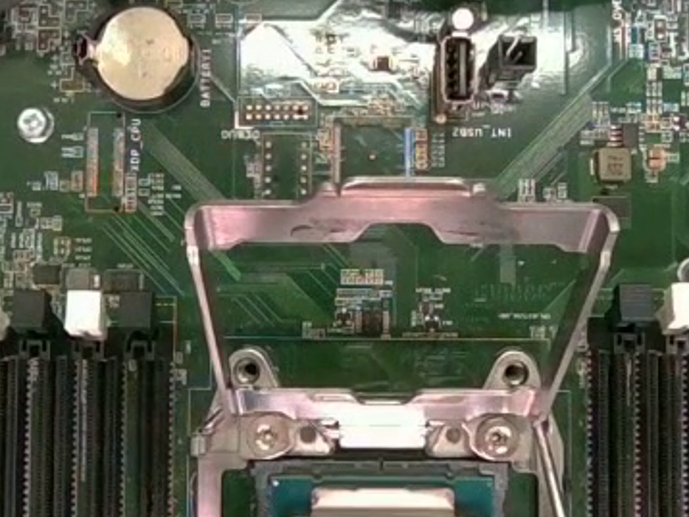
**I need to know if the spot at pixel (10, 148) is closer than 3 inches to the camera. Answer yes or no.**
No.

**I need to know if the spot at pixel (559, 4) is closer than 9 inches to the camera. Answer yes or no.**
Yes.

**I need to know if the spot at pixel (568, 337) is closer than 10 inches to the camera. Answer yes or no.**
Yes.

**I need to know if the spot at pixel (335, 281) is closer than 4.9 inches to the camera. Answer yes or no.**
No.

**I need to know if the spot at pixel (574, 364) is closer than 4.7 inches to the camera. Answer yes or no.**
No.

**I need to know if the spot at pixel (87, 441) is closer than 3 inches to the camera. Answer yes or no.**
No.

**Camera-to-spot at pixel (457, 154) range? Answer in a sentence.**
Measured from the camera, the spot at pixel (457, 154) is 6 inches away.

